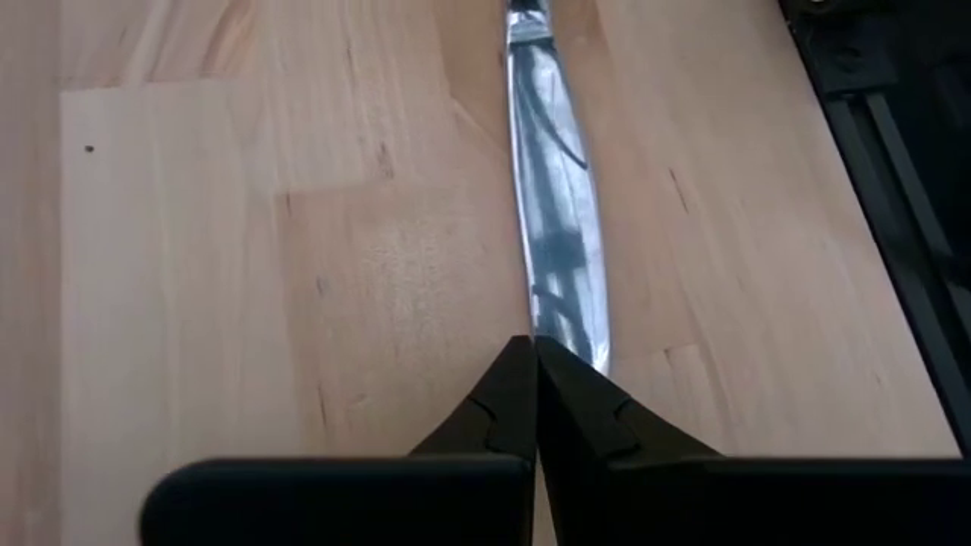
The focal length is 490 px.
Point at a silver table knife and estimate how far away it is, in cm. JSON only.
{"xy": [551, 166], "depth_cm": 12.0}
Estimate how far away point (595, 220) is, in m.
0.118
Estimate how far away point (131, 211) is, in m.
0.107
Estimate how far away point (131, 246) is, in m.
0.105
